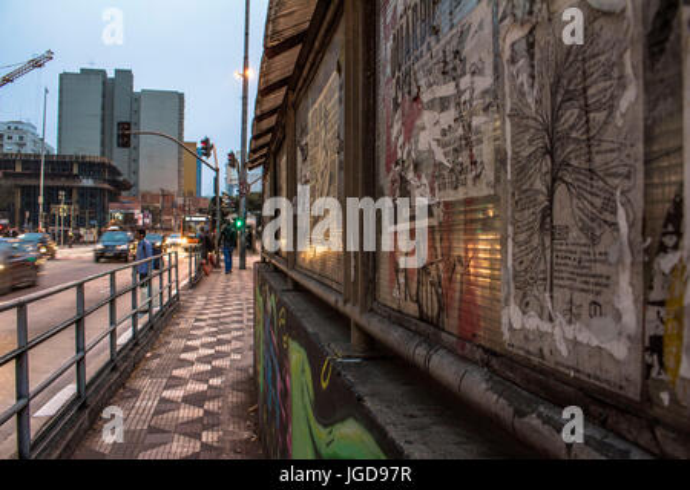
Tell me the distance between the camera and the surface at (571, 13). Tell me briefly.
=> 5.1 feet, roughly.
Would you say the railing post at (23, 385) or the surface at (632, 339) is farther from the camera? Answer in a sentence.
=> The railing post at (23, 385) sits farther back.
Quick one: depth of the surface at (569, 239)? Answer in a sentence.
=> I'd say 5.1 feet.
